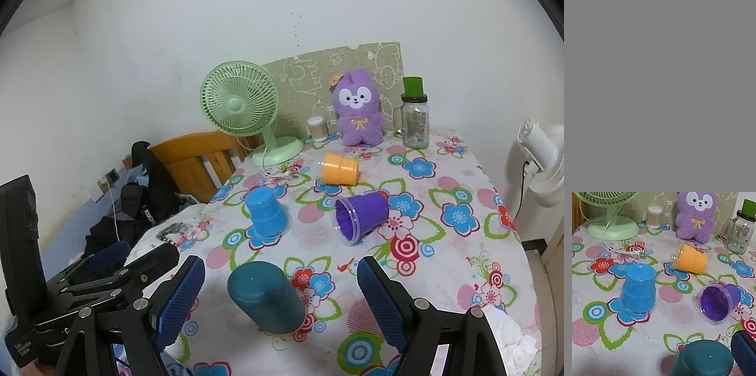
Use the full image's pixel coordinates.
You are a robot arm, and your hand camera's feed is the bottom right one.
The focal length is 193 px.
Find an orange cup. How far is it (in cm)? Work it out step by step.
Pixel: (690, 258)
Opposite edges: (687, 272), (693, 247)
Size in pixels = sqrt((693 - 687)^2 + (272 - 247)^2) = 26 px
True size ≈ 6.2 cm
Distance from the camera = focal length * true size / size in pixels = 193 * 6.2 / 26 = 46.0 cm
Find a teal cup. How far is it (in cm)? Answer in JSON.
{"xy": [696, 371], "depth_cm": 16.8}
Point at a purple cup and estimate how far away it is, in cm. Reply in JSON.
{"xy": [717, 302], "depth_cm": 39.9}
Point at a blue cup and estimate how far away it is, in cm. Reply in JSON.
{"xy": [638, 293], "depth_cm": 32.9}
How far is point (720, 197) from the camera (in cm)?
64.8
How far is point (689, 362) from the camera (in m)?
0.18
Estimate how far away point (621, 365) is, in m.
0.27
